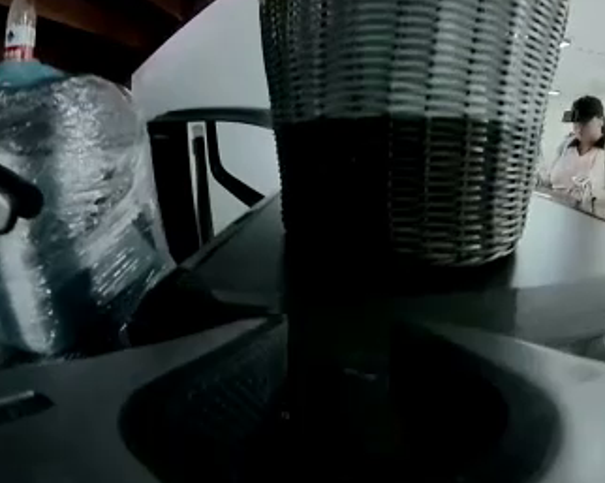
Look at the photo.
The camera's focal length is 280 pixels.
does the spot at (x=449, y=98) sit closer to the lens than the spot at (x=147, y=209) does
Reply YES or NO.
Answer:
YES.
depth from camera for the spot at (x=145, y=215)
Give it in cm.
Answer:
61.1
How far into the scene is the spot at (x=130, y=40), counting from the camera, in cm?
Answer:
119.5
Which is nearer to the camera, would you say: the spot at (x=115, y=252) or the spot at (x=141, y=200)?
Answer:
spot at (x=115, y=252)
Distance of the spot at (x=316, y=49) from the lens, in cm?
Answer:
21.8
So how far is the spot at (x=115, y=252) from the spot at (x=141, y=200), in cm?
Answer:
13.8
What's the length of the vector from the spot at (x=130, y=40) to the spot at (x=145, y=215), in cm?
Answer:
130.7
